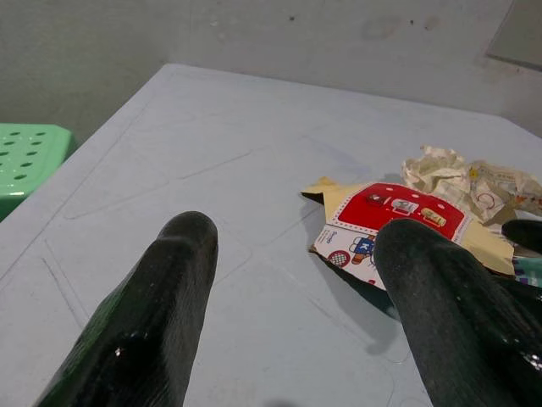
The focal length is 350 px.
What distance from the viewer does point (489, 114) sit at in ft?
2.891

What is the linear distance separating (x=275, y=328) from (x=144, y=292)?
0.142m

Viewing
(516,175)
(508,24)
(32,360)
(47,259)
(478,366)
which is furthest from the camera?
(508,24)

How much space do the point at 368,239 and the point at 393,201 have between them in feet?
0.155

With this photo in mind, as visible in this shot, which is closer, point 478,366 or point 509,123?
point 478,366

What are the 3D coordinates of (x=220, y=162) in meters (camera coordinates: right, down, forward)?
(-0.057, -0.042, 0.354)

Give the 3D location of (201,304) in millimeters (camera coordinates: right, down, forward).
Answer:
(-18, 25, 85)

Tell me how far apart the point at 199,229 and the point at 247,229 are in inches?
6.83

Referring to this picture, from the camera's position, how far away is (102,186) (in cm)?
27.9

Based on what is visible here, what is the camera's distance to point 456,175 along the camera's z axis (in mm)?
338

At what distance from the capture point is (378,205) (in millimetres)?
255

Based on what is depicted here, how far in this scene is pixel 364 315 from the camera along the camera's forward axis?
210 mm

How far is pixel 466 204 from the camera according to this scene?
1.105 feet

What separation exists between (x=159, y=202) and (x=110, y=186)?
0.046 metres

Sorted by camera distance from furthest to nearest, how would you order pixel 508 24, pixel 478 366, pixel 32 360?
pixel 508 24 → pixel 32 360 → pixel 478 366

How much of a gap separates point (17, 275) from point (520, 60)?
1066 mm

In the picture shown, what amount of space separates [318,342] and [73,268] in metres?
0.149

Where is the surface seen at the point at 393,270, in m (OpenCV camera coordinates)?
(0.032, 0.019, 0.094)

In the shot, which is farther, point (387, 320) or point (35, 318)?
point (387, 320)

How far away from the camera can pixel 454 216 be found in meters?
0.252

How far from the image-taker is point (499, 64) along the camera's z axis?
843 mm

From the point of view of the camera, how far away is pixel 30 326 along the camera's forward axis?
0.166 m
